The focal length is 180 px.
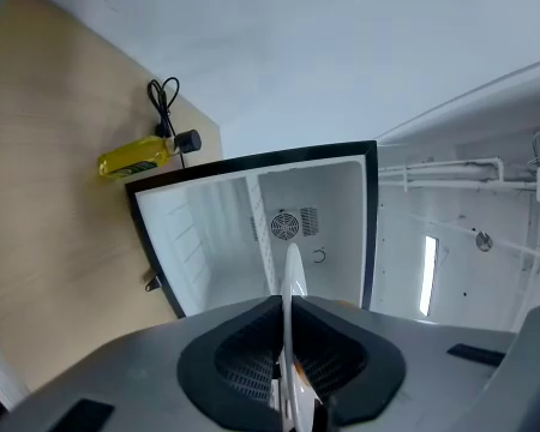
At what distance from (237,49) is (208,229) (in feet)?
1.67

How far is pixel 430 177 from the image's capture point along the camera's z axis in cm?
169.1

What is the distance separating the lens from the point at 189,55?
1.151 ft

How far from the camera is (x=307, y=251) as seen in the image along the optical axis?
54.1cm

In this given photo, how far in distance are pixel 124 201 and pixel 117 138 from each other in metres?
0.13

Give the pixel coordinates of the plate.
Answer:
[289, 298]

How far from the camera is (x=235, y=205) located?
511mm

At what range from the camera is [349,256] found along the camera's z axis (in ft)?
1.24

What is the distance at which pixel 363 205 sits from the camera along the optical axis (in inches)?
11.15

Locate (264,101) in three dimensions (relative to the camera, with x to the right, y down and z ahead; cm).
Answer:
(-2.7, -49.2, 69.5)

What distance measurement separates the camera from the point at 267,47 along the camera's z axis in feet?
1.22

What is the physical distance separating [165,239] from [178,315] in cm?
19.7

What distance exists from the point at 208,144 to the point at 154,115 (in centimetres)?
34.4

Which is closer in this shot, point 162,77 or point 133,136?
point 133,136

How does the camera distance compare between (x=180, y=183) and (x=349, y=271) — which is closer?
(x=180, y=183)

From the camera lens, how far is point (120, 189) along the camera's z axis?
30.3 centimetres

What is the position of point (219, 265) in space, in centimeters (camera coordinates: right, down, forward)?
(-16.4, 16.0, 56.4)

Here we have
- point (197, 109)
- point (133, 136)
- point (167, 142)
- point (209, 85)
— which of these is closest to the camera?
point (167, 142)
